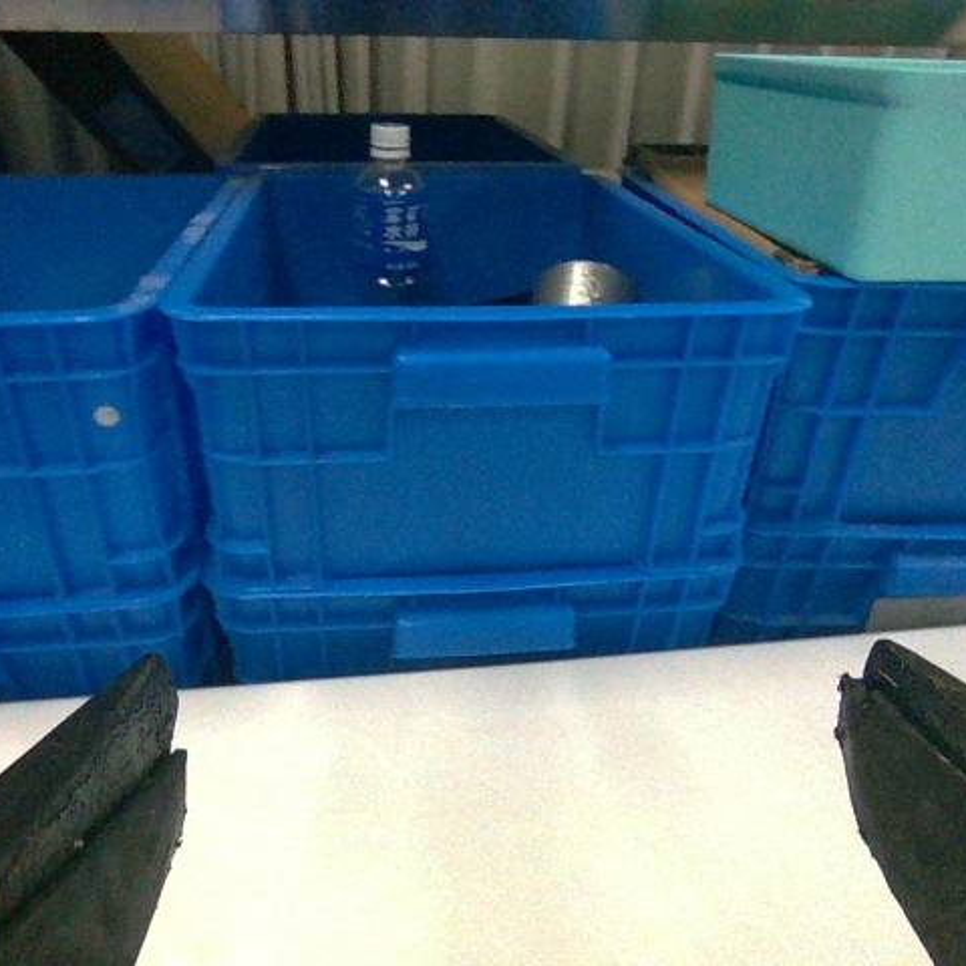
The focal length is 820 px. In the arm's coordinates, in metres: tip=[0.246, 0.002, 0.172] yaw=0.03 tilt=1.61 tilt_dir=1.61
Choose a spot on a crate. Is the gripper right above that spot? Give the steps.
Crate: at (457, 437)
Where the gripper would land: below the image
Gap right in the image: about -0.003 m
Gap up in the image: about 0.303 m
Image right, in the arm's axes = (cos(yaw), sin(yaw)) = (cos(0.03), sin(0.03)) = (1.000, 0.030)
Image up, in the arm's axes = (-sin(yaw), cos(yaw)) = (-0.030, 1.000)
Move = gap right * image right + gap up * image up = -0.003 * (1.000, 0.030) + 0.303 * (-0.030, 1.000) = (-0.012, 0.303) m
Goal = tip + move = (0.246, 0.002) + (-0.012, 0.303) = (0.234, 0.305) m
Distance to move = sqrt((-0.012)^2 + 0.303^2) = 0.303 m
Lined up (within 0.02 m)? 0.303 >= 0.02, so no
